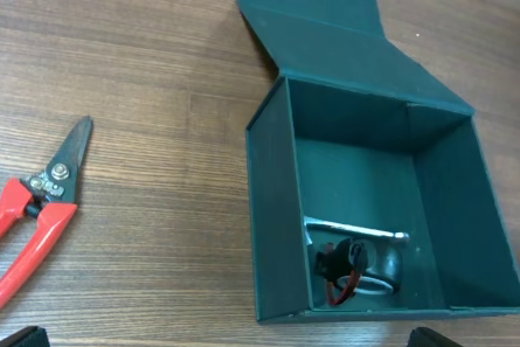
> left or right: which way should the pliers at pixel (39, 196) move to be centred horizontally in the shot?
Right.
> In the image, should the lid at pixel (330, 48) move up or down to reach the pliers at pixel (39, 196)?
Down.
> Going by the photo, to move the pliers at pixel (39, 196) to where the lid at pixel (330, 48) is, would you go right or left?
Right.
